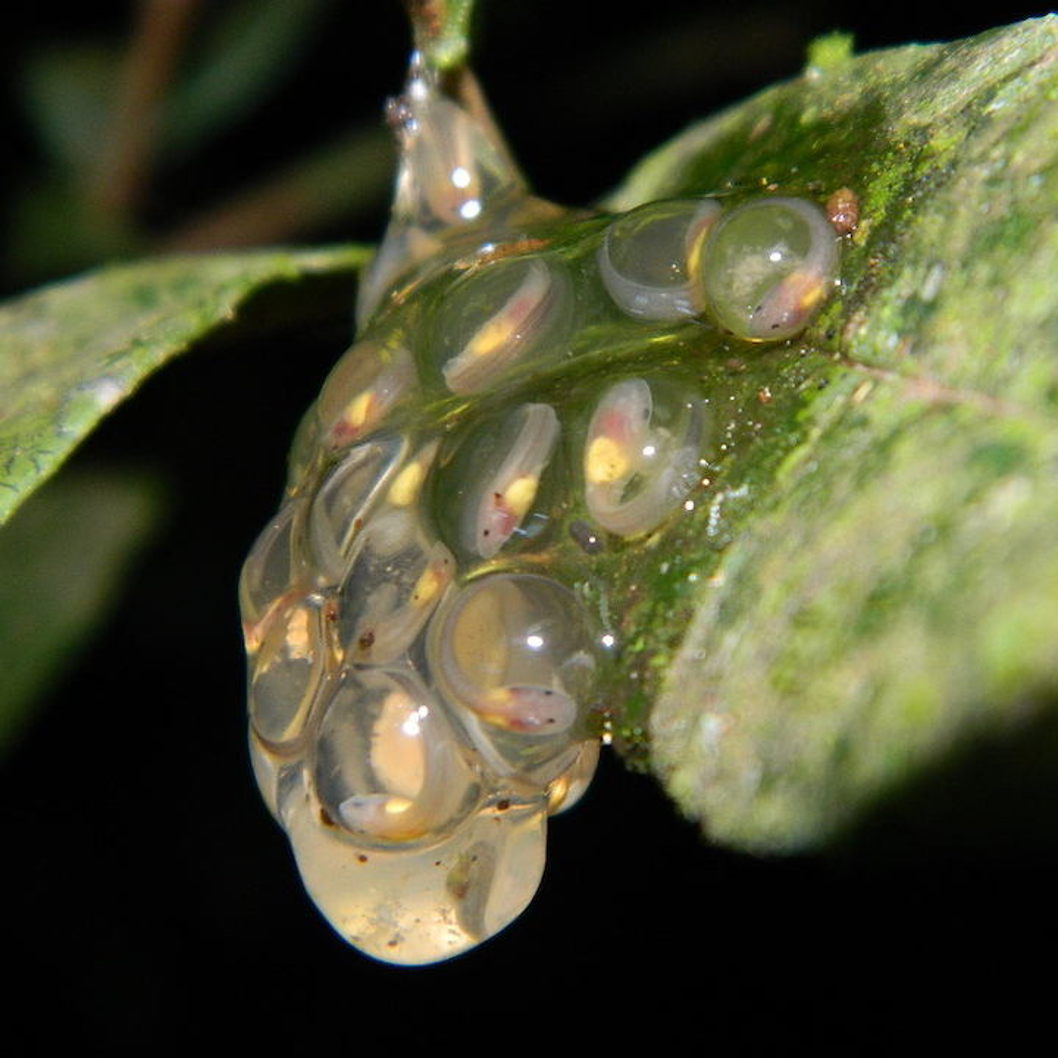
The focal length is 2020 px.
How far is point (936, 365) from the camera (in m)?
0.064
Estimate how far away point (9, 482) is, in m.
0.073
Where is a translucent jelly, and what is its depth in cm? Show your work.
Position in the image: (482, 525)
Edges: (343, 929), (592, 224)
Size in pixels = sqrt((592 - 343)^2 + (929 - 224)^2) = 748 px
Actual size ≈ 2.6 cm
Distance = focal length * actual size / size in pixels = 2020 * 2.6 / 748 = 7.0 cm
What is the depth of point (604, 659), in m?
0.069
